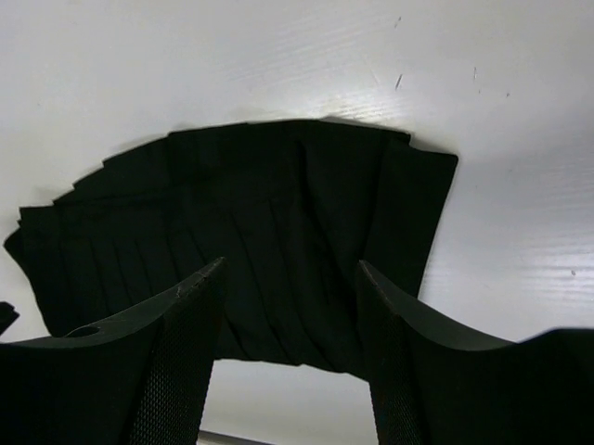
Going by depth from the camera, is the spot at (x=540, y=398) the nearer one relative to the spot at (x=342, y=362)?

Yep

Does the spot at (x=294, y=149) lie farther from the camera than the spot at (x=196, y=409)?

Yep

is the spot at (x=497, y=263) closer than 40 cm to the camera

Yep

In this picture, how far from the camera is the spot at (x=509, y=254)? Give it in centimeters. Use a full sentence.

The photo places the spot at (x=509, y=254) at a depth of 24.7 cm.

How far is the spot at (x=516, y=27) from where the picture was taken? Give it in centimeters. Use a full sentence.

The spot at (x=516, y=27) is at a depth of 20.9 cm.

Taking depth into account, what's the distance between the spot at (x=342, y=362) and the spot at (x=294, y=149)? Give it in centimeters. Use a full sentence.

The 3D distance between the spot at (x=342, y=362) and the spot at (x=294, y=149) comes to 18.5 cm.

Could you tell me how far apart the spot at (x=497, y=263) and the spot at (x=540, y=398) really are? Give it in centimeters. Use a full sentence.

The distance of the spot at (x=497, y=263) from the spot at (x=540, y=398) is about 24.1 cm.

